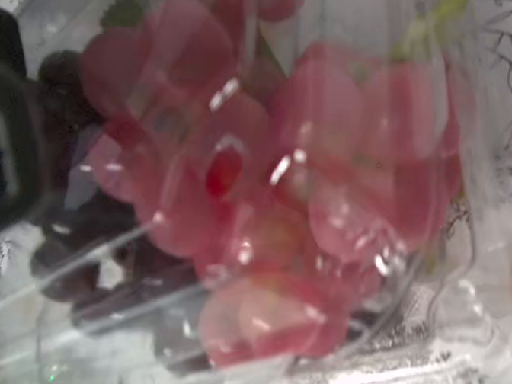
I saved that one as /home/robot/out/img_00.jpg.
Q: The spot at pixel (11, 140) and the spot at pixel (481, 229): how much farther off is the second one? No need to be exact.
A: 80 millimeters
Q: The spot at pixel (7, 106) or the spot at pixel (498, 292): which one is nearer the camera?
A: The spot at pixel (7, 106)
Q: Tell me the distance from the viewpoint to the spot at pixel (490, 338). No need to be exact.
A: 134 millimeters
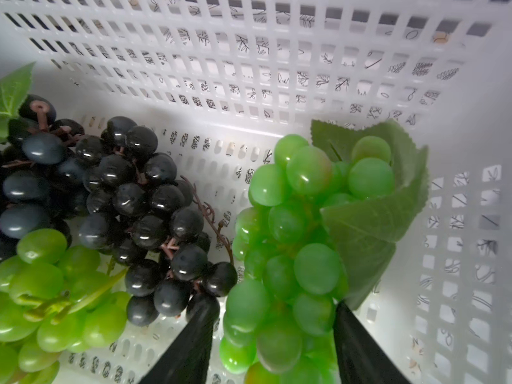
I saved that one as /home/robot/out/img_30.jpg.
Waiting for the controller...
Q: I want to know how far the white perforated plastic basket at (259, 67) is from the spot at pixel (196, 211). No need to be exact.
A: 83 millimeters
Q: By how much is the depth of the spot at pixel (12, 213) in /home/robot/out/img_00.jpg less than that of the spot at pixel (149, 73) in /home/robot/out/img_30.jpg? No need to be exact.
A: 80 millimeters
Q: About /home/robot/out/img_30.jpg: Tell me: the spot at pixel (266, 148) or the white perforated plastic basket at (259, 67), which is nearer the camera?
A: The white perforated plastic basket at (259, 67)
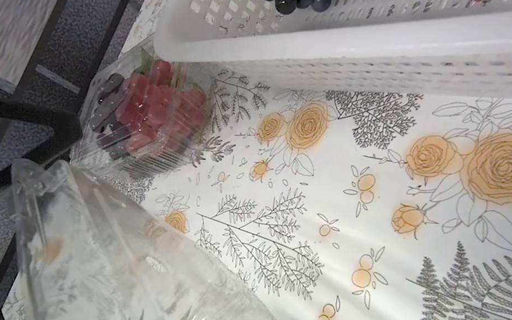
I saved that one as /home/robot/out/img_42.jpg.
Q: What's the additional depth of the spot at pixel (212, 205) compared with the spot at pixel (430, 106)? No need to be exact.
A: 104 millimeters
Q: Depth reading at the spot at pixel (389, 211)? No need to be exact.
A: 236 millimeters
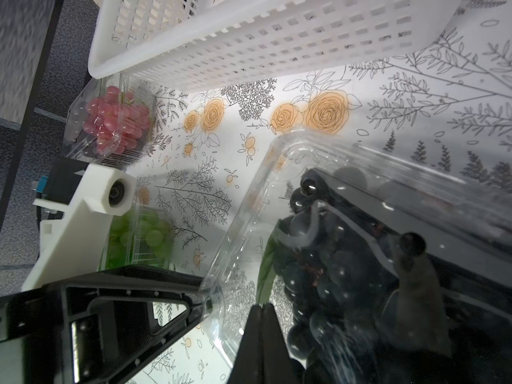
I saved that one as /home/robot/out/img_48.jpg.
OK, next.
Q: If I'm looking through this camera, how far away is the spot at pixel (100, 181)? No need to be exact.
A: 144 millimeters
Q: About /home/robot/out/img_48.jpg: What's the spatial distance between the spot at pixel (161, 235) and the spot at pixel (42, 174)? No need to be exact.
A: 517 millimeters
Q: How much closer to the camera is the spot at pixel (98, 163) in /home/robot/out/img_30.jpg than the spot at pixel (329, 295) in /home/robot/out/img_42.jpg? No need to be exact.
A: 94 millimeters
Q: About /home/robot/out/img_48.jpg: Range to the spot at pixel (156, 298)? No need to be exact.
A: 139 millimeters
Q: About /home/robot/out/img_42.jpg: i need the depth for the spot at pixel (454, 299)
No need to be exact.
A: 191 millimeters
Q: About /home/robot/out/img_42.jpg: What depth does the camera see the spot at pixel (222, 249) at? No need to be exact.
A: 321 millimeters
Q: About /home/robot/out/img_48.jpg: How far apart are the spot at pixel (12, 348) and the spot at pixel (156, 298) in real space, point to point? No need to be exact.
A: 63 millimeters
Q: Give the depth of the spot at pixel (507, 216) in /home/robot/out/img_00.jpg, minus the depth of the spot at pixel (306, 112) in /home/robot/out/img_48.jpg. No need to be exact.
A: -59 millimeters
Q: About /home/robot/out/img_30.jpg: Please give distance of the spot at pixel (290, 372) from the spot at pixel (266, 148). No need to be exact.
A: 122 millimeters
